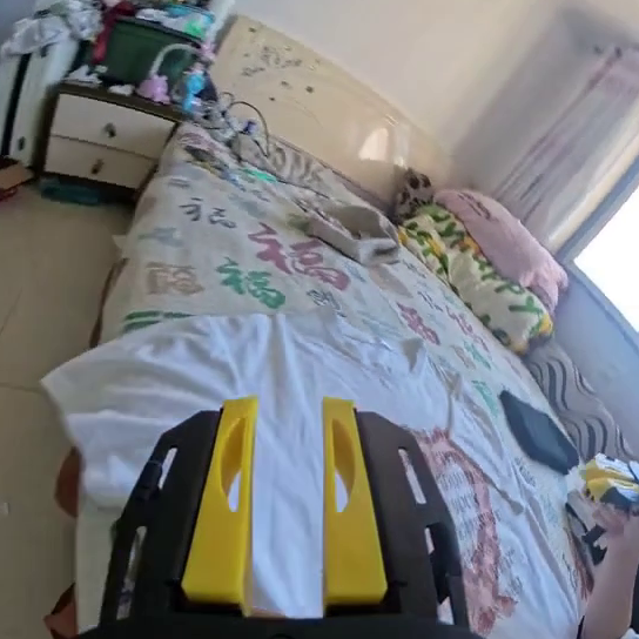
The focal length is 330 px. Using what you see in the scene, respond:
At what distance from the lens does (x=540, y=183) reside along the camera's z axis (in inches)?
73.25

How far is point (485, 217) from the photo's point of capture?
1.720 metres

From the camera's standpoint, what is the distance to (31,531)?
1.212 ft

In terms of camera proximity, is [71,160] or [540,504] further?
[71,160]

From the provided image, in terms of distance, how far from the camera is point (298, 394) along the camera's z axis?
35.1 centimetres

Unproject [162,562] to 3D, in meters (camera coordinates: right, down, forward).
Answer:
(-0.033, 0.050, 0.052)

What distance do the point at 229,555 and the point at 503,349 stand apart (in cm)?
153.5

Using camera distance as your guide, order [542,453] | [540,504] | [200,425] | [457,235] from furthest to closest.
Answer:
[457,235], [542,453], [540,504], [200,425]

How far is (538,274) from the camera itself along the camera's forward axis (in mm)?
1525

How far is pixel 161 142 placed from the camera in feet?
4.041

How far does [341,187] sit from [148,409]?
151.7 cm

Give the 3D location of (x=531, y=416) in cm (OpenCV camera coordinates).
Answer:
(58.1, 23.2, 76.7)

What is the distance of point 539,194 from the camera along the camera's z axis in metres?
1.869

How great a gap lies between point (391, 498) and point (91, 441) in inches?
8.77

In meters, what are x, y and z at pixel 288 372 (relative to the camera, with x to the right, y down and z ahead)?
(-0.035, 0.060, 0.367)

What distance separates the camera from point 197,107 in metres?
1.305

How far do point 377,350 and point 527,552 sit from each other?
16.33 inches

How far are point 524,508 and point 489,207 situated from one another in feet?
5.749

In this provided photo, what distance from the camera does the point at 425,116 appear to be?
6.513 feet

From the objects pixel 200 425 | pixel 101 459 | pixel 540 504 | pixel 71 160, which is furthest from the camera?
pixel 71 160

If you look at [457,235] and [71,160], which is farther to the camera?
[457,235]

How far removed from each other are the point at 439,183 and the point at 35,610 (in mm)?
2854

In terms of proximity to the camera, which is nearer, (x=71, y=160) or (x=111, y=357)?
(x=111, y=357)
